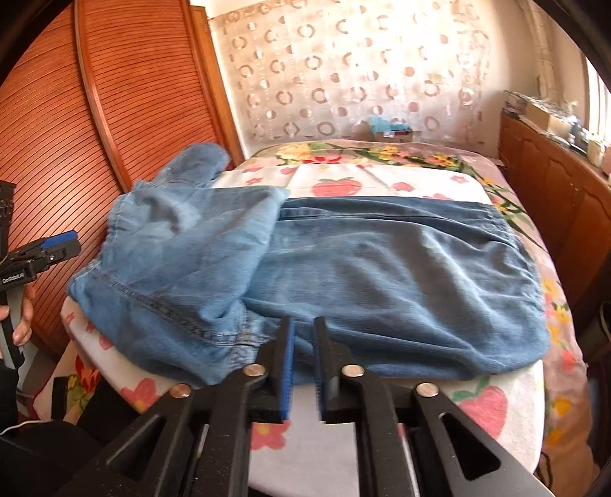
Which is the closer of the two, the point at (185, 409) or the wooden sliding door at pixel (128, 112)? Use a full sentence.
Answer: Comparing the point at (185, 409) with the wooden sliding door at pixel (128, 112), the nearer to the camera is the point at (185, 409).
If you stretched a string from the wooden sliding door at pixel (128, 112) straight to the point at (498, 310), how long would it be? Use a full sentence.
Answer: The straight-line distance between the wooden sliding door at pixel (128, 112) and the point at (498, 310) is 124.1 centimeters.
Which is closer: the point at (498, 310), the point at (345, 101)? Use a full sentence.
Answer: Between the point at (498, 310) and the point at (345, 101), the lens is nearest to the point at (498, 310).
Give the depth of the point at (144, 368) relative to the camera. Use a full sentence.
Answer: The distance from the camera to the point at (144, 368) is 18.3 centimeters.
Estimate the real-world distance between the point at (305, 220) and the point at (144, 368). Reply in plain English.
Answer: Straight-line distance, the point at (305, 220) to the point at (144, 368): 25.4 centimeters.
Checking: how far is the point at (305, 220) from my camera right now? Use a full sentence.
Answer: The point at (305, 220) has a depth from the camera of 30.1 centimeters.
